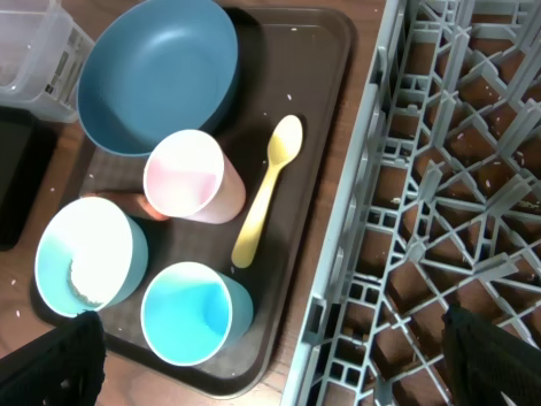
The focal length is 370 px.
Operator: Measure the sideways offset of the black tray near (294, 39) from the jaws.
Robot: It comes to 0.029 metres to the right.
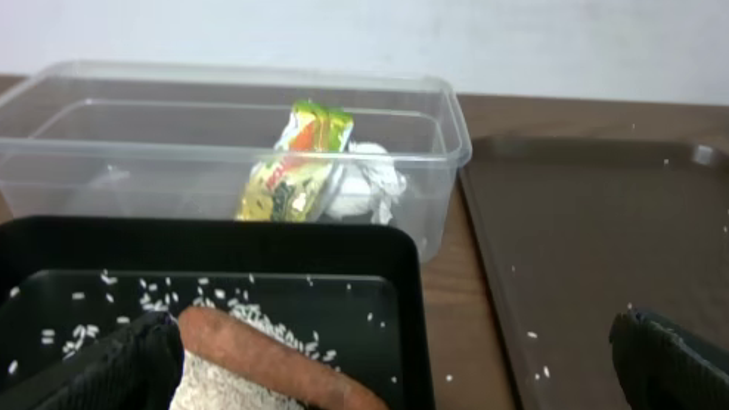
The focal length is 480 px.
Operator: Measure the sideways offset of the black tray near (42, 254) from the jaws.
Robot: It comes to 0.235 metres to the left.
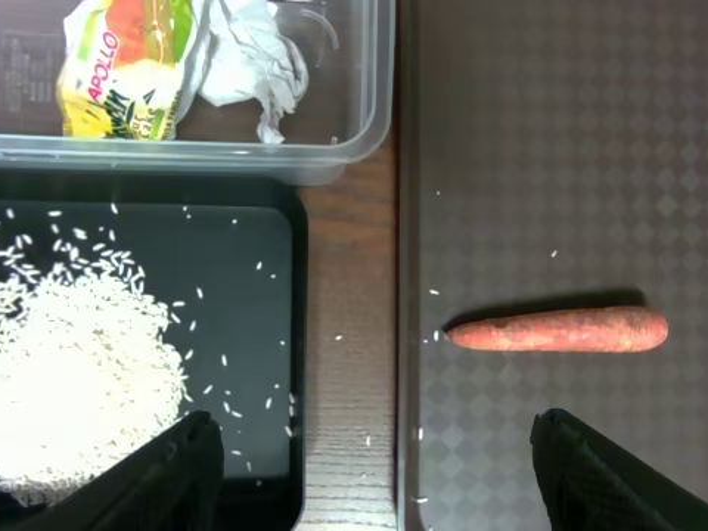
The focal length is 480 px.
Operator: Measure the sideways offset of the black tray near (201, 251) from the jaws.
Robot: It comes to 0.098 metres to the left.
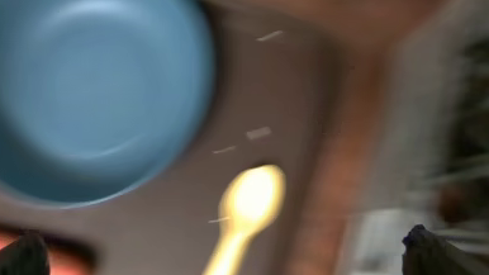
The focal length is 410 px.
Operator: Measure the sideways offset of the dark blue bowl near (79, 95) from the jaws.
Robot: It comes to 0.122 metres to the left.
